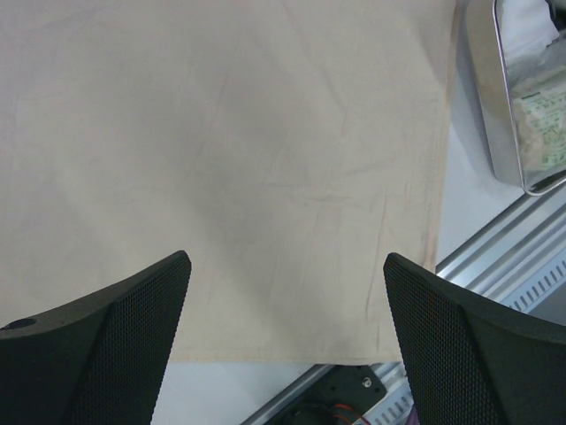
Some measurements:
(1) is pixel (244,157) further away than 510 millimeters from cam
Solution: no
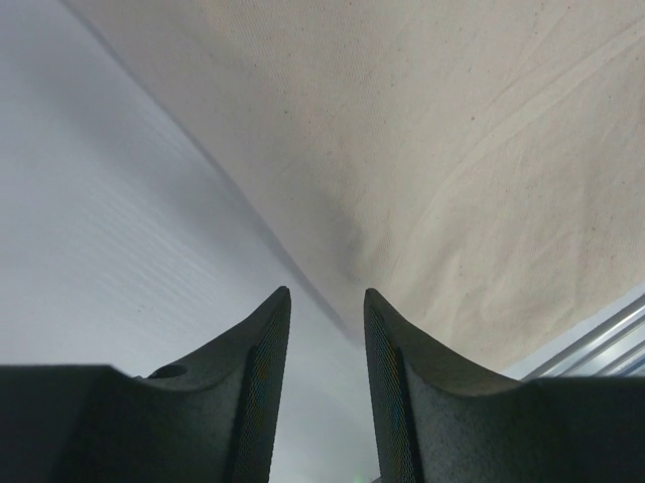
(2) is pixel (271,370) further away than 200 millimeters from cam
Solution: no
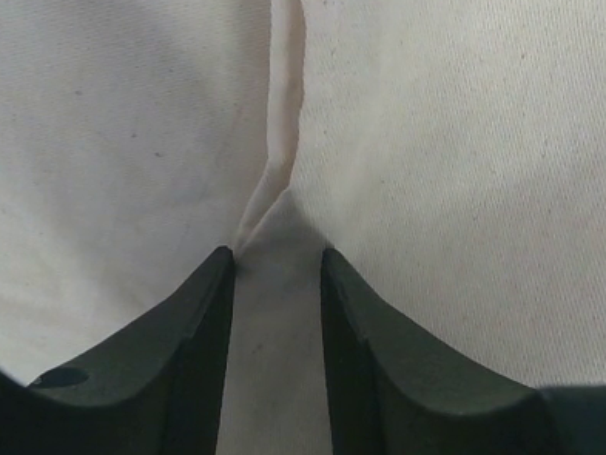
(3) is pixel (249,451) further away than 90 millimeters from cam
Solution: yes
